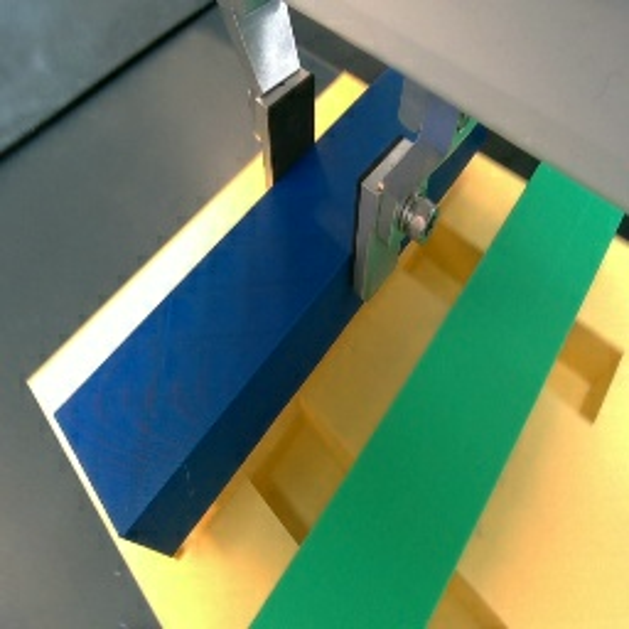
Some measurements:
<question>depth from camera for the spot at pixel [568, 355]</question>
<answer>Roughly 18.4 centimeters.</answer>
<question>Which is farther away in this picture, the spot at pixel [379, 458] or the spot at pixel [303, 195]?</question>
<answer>The more distant is the spot at pixel [303, 195].</answer>
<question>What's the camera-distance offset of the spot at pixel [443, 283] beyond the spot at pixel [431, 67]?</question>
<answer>The spot at pixel [443, 283] sits 14.4 centimeters further back.</answer>
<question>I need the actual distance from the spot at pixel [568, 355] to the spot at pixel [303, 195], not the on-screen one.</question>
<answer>I'd say 14.2 centimeters.</answer>
